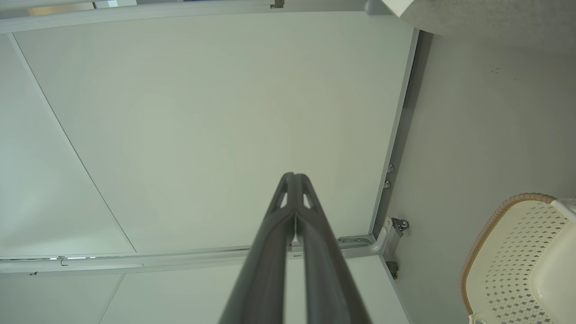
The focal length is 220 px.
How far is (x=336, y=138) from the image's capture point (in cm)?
82.2

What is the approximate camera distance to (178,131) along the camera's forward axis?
30.33 inches

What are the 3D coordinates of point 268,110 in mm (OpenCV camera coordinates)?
(-63, -169, 754)

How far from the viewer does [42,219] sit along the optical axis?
3.071 feet

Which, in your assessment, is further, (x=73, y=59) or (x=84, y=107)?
(x=84, y=107)

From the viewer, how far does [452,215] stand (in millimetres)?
649

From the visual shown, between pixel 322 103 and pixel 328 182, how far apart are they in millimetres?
337

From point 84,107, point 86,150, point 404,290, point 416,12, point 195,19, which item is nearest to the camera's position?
point 416,12

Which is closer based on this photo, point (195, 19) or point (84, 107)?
point (195, 19)

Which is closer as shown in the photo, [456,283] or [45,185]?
[456,283]

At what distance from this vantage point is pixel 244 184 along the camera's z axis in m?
0.90

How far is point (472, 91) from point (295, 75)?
478 mm

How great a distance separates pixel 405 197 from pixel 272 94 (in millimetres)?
661

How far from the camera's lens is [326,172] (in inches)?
35.31

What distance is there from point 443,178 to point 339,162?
342 mm

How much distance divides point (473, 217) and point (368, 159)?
15.05 inches

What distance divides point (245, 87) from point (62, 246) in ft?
3.98

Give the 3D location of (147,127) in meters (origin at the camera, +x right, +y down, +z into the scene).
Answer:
(-0.482, -0.113, 0.754)

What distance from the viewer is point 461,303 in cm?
62.6

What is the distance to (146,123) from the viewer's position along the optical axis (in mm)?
749

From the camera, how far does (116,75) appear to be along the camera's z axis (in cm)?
66.8

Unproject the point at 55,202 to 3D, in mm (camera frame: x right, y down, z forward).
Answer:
(-982, 181, 893)

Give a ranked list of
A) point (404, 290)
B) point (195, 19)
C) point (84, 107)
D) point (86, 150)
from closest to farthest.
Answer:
1. point (195, 19)
2. point (84, 107)
3. point (86, 150)
4. point (404, 290)
